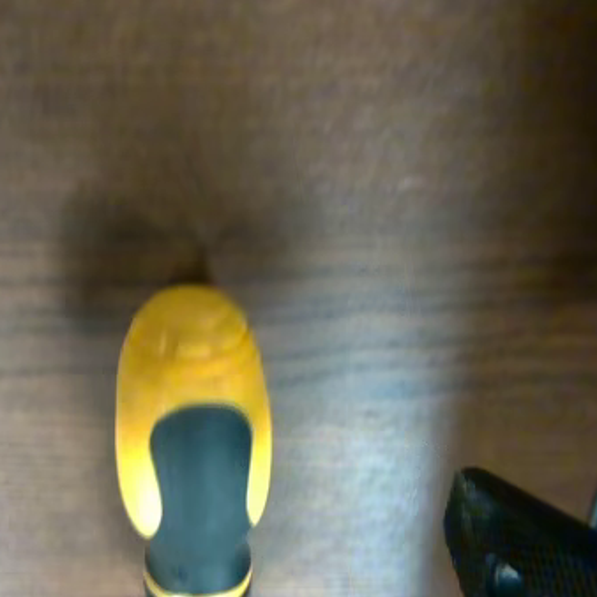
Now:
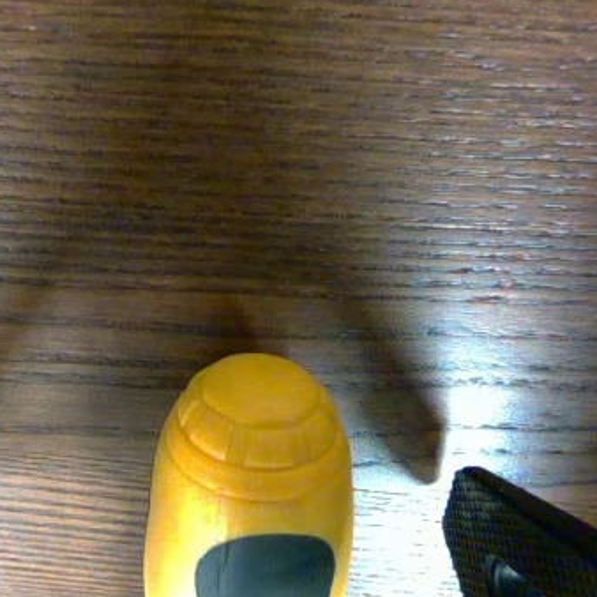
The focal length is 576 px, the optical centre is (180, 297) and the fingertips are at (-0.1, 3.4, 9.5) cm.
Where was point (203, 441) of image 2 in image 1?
[147, 347]
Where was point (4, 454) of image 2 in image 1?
[5, 396]
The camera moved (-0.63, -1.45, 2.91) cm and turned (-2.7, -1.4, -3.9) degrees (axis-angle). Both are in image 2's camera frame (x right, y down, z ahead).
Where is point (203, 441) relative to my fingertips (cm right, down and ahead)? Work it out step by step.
Same point in image 1: (147, 347)
Lens distortion: small
Without the rotation = (147, 347) rotated by (2.7, 1.4, 3.9) degrees = (159, 318)
Disparity in y = 318 - 441 = -123 px
Pixels from centre = 318 - 297 = 21 px
Depth = (focal length * move down - pixels from centre * move ahead) / disparity = (576 * (-1.45) - 21 * 2.91) / (-123) = (-835.2 - 61.11) / (-123) = -896.31 / (-123) = 7.3 cm
Right of the camera = (x - centre x) * depth / focal length = (203 - 180) * 7.3 / 576 = 0.3 cm
Down from the camera = (y - centre y) * depth / focal length = (441 - 297) * 7.3 / 576 = 1.8 cm
From the fingertips = (right, down, depth) - fingertips = (0.3, 1.8, 7.3) - (-0.1, 3.4, 9.5) = (0.4, -1.6, -2.2) cm
Is that point where the fingertips would close? no
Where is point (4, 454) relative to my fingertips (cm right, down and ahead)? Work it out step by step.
Same point in image 1: (5, 396)
Lens distortion: small
Without the rotation = (5, 396) rotated by (2.7, 1.4, 3.9) degrees = (16, 356)
Disparity in y = 356 - 454 = -98 px
Pixels from centre = 356 - 297 = 59 px
Depth = (focal length * move down - pixels from centre * move ahead) / disparity = (576 * (-1.45) - 59 * 2.91) / (-98) = (-835.2 - 171.69) / (-98) = -1006.89 / (-98) = 10.3 cm
Right of the camera = (x - centre x) * depth / focal length = (4 - 180) * 10.3 / 576 = -3.1 cm
Down from the camera = (y - centre y) * depth / focal length = (454 - 297) * 10.3 / 576 = 2.8 cm
From the fingertips = (right, down, depth) - fingertips = (-3.1, 2.8, 10.3) - (-0.1, 3.4, 9.5) = (-3.0, -0.6, 0.8) cm
Is that point where the fingertips would close? maybe
